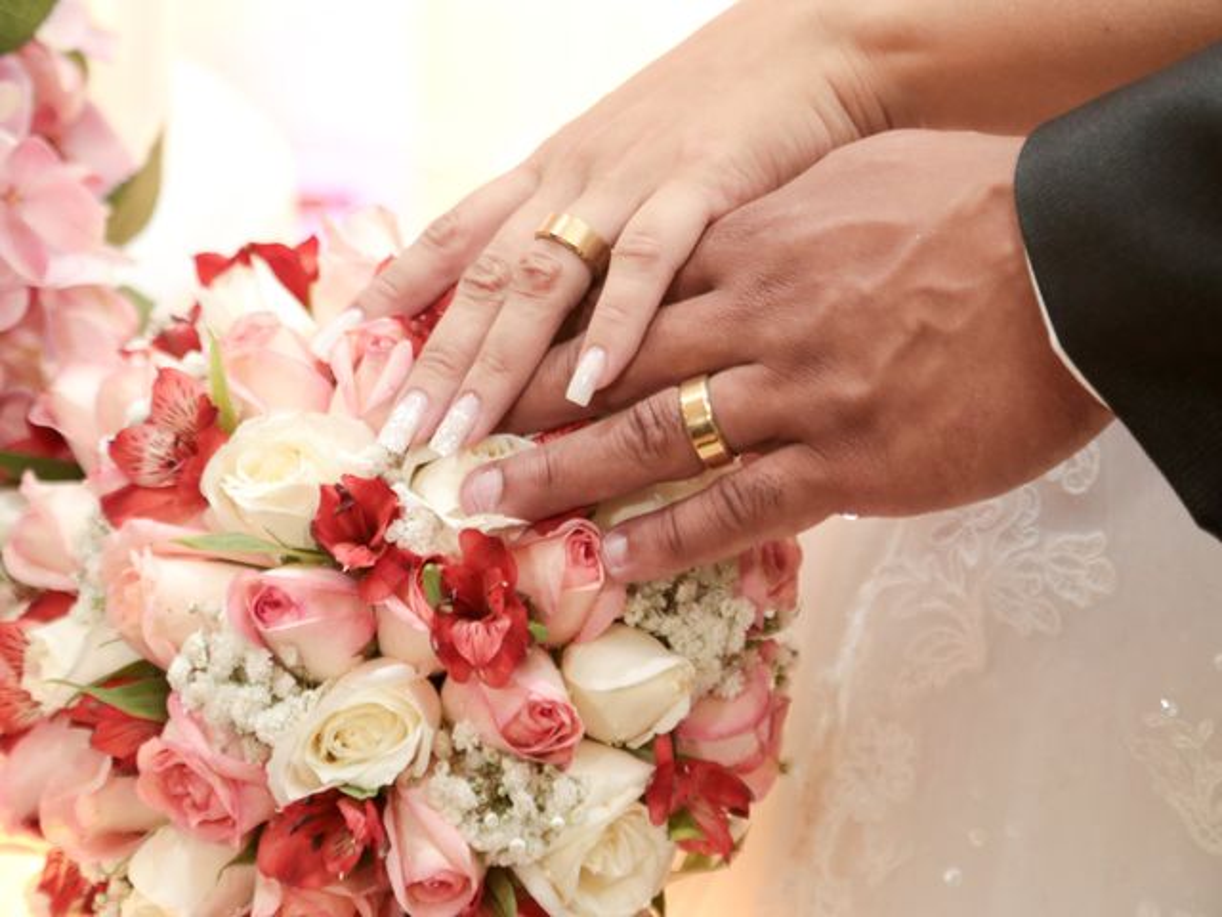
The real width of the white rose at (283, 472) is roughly 1.7 inches.
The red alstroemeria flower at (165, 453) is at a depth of 20.6 inches.
